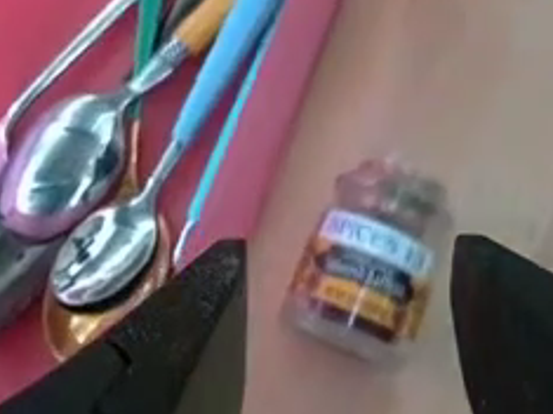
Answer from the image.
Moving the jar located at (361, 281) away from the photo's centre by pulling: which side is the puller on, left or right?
right

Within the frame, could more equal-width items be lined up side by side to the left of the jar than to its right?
yes

